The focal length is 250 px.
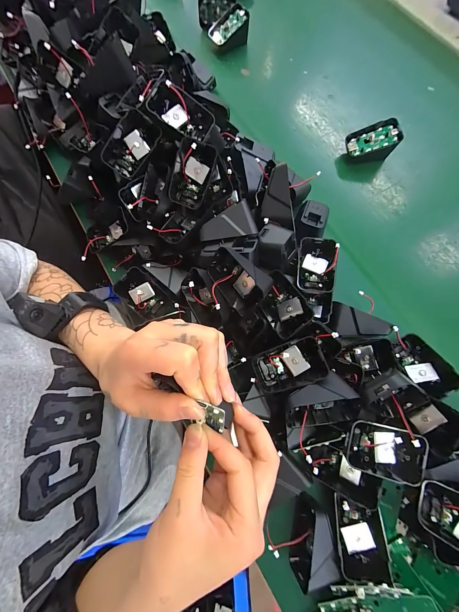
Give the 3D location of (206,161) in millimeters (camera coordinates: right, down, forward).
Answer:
(-27, -166, 285)

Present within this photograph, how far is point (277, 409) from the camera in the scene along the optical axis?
0.984 feet

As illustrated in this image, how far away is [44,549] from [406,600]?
11.72 inches

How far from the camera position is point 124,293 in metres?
0.320

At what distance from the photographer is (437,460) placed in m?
0.235

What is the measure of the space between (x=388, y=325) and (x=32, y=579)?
1.201 ft

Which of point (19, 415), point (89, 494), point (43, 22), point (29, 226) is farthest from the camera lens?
point (29, 226)

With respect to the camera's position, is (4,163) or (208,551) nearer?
(208,551)

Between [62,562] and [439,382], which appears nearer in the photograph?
[62,562]

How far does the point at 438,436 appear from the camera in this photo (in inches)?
9.09

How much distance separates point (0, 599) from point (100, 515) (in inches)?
3.66

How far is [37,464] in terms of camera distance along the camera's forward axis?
0.633ft

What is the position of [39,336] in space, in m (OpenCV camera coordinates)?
(-0.173, 0.028, 0.226)

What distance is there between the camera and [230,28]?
442 mm

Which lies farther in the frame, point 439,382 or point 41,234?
point 41,234

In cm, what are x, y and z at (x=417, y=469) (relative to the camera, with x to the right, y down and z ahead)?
(17.1, 14.8, 22.5)

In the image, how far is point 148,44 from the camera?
1.166 feet

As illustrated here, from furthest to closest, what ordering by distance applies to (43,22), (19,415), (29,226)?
(29,226), (43,22), (19,415)

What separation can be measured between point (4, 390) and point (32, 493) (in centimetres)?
8.0

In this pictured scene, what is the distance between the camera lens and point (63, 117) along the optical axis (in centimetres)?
36.4

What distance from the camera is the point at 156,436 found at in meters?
0.370

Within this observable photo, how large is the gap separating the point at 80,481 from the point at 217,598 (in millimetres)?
377

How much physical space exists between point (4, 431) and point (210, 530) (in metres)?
0.161
